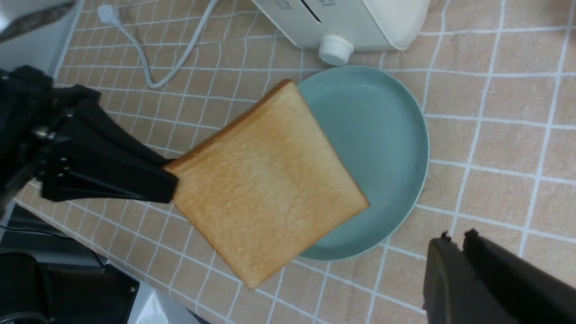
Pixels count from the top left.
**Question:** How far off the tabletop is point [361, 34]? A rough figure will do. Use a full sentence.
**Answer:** Point [361, 34] is 58 millimetres above the tabletop.

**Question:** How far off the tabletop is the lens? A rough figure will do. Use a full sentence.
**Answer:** The lens's height over the tabletop is 331 millimetres.

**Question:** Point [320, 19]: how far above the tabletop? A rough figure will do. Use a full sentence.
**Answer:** Measured up from the tabletop, point [320, 19] is at 81 millimetres.

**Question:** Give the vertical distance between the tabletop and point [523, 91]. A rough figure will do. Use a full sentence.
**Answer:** Relative to the tabletop, the height of point [523, 91] is 0 millimetres.

